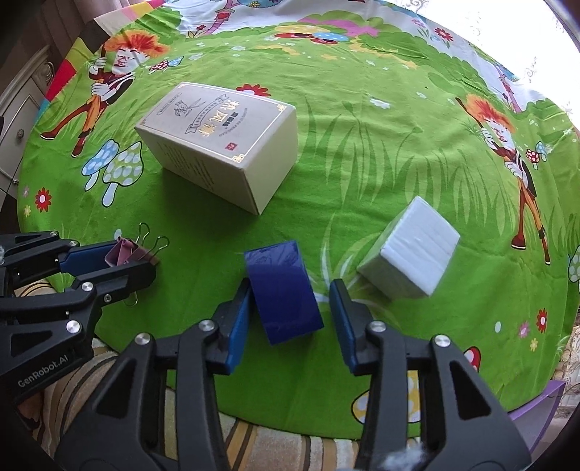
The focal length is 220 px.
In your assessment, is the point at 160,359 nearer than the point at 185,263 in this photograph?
Yes

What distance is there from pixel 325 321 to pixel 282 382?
0.045 m

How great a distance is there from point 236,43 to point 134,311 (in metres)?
0.348

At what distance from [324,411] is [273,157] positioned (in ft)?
0.503

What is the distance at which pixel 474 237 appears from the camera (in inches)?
5.41

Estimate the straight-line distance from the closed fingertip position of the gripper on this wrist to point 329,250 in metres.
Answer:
0.030

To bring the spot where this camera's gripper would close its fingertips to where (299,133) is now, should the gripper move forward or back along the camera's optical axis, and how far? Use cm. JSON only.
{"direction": "forward", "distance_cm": 3.7}

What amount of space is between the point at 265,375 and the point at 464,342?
0.141m

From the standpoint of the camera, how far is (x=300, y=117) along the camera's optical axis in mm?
173

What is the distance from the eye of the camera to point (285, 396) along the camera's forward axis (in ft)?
0.339

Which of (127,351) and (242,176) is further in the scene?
(242,176)

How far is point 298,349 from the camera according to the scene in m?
0.114

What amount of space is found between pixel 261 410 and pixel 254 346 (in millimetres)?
45

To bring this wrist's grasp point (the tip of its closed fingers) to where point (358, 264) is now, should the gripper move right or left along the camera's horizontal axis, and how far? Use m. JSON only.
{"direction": "right", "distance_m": 0.039}

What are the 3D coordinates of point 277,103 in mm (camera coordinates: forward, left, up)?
(110, 9, 67)

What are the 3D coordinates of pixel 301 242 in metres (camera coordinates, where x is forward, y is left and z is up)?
(0.136, -0.005, -0.010)

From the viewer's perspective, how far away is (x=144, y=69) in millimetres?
228

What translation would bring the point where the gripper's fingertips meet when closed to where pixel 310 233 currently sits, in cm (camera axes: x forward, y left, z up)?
(0.9, -0.9, 3.2)

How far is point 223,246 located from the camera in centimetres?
13.5

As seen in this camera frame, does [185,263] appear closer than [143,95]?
Yes

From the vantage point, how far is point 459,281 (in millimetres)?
126

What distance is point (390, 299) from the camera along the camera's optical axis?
0.122 m

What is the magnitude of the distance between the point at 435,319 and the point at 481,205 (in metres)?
0.115

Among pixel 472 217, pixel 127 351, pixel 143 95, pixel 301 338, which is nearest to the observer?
pixel 127 351

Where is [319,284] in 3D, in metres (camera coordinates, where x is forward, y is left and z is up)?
(0.127, -0.015, -0.035)

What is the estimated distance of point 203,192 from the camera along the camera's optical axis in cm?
14.7

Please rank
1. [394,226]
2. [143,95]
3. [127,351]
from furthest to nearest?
[143,95] > [394,226] > [127,351]
